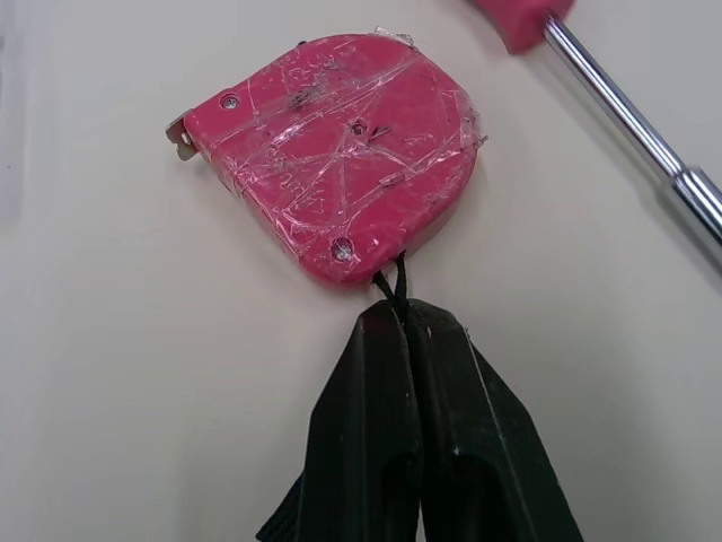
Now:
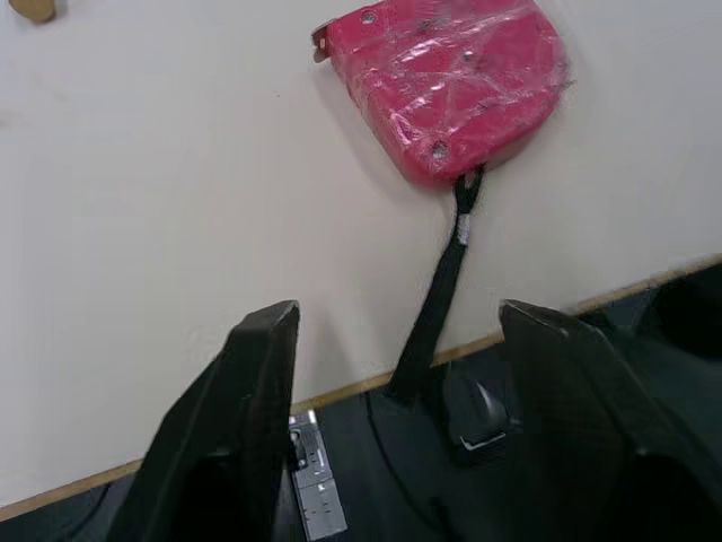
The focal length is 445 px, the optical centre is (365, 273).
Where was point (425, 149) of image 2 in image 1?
moved
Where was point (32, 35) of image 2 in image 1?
out of view
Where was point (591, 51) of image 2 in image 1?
[706, 471]
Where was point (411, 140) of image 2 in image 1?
moved
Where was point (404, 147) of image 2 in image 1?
moved
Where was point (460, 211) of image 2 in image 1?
moved
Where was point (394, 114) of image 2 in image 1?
moved
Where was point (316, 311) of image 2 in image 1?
out of view
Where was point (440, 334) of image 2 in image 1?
out of view
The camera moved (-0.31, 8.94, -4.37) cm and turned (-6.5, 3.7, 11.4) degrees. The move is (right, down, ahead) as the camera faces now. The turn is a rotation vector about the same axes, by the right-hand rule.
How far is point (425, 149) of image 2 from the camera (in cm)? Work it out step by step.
Same point in image 1: it moved, so can't triangulate
Depth by eye ~ 12.3 cm
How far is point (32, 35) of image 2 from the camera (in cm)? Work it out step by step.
Same point in image 1: out of view, so can't triangulate
Depth by eye ~ 15.1 cm
